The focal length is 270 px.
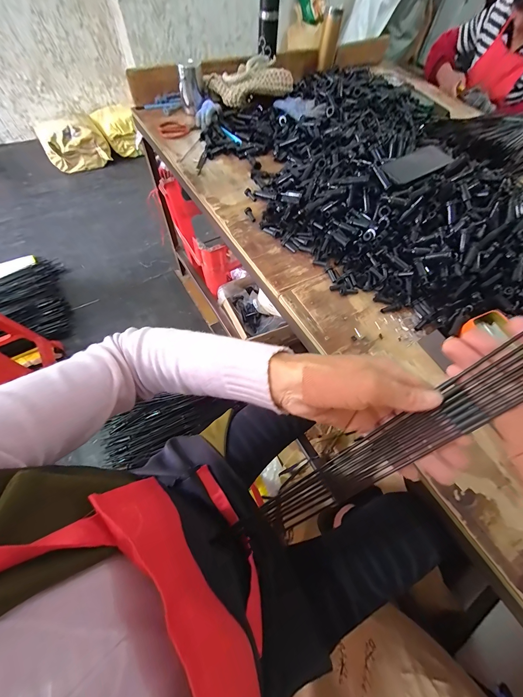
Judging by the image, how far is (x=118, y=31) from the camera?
1.675 meters

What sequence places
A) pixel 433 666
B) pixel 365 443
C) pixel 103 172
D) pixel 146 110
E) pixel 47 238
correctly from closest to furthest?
pixel 365 443 < pixel 433 666 < pixel 146 110 < pixel 47 238 < pixel 103 172

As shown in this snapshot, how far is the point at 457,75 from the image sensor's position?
107.1 centimetres

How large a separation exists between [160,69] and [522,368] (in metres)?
1.204

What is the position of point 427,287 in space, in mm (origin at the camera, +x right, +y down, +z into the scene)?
(327, -121, 527)

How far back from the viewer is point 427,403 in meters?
0.211

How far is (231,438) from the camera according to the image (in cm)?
50.5

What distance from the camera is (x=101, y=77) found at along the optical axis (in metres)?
1.828

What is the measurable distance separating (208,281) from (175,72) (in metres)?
0.681

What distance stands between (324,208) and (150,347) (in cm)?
51.0

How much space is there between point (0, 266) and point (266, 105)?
1495 mm

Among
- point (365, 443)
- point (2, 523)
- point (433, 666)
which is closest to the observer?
point (2, 523)

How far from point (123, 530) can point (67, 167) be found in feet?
7.821

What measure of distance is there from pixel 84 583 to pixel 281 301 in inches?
18.77

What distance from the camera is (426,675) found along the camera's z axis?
1.688ft

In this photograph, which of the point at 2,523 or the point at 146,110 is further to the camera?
the point at 146,110

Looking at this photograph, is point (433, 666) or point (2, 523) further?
point (433, 666)

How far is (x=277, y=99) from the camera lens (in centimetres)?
83.4

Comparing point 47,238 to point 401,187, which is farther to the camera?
point 47,238

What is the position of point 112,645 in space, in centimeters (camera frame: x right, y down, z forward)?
(-9.5, 18.9, 17.0)

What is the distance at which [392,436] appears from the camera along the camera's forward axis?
236 mm

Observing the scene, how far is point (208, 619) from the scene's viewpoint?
218 mm

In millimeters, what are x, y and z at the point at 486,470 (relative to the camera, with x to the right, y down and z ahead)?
(344, 187, 409)
